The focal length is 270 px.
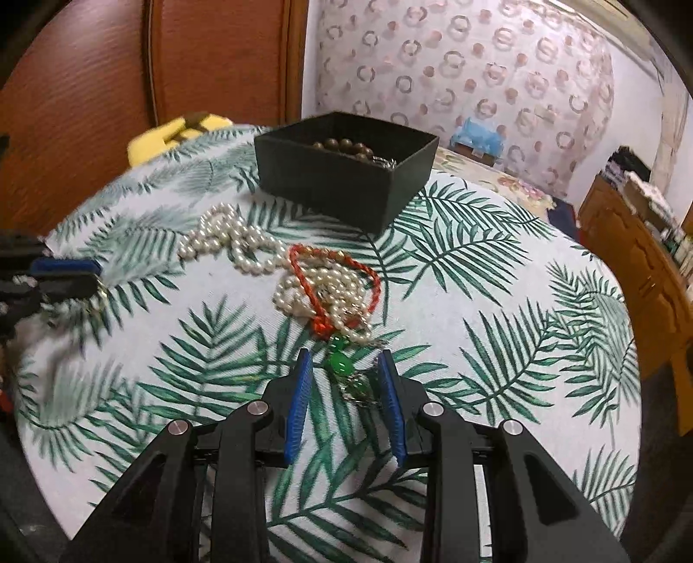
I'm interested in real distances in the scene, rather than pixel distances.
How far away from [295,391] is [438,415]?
5.0cm

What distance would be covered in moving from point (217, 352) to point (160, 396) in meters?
0.042

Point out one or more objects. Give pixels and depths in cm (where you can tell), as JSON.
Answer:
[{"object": "black box", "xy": [346, 173], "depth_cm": 17.1}, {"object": "green bead pendant", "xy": [340, 365], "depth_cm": 12.6}, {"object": "red cord", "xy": [302, 277]}]

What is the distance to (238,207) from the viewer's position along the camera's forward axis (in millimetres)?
214

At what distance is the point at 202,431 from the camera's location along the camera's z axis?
0.227 feet

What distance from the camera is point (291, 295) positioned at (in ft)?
0.512

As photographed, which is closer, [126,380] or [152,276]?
[126,380]

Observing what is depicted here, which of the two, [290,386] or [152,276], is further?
[152,276]

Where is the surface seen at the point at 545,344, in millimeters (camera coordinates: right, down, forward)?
(139, 36, 145)

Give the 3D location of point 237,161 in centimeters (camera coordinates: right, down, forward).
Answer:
(-13.2, -16.0, 27.9)

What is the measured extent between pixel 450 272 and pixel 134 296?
227 mm

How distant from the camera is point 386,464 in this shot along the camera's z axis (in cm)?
10.1

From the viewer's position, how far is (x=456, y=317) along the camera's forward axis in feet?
0.508

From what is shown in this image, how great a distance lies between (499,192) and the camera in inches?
37.19

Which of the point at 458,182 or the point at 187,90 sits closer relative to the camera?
the point at 458,182

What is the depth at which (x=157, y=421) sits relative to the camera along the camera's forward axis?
9.9 centimetres

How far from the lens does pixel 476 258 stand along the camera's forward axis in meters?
0.193

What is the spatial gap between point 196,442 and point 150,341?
0.096m
